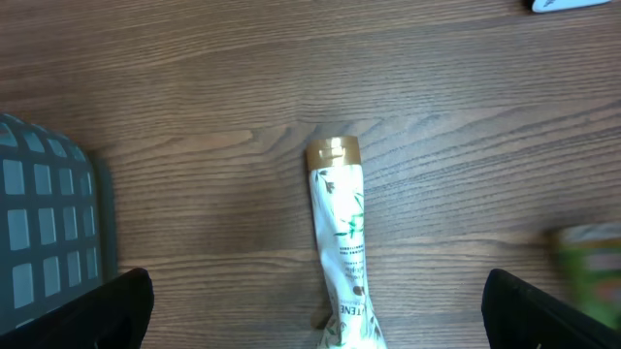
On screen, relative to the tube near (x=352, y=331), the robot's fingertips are higher.
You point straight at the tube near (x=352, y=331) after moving 1.3 inches to the right and 5.9 inches down.
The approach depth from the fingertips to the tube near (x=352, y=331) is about 3.9 inches.
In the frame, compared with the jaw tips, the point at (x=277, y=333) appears lower.
